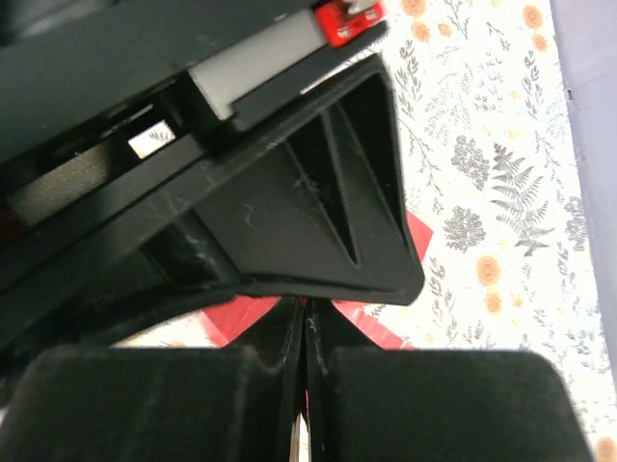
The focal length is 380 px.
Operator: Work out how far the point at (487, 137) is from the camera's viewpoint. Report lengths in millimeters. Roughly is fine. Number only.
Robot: 497
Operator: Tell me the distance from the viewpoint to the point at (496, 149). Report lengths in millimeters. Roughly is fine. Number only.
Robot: 498
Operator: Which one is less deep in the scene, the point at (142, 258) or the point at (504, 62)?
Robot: point at (142, 258)
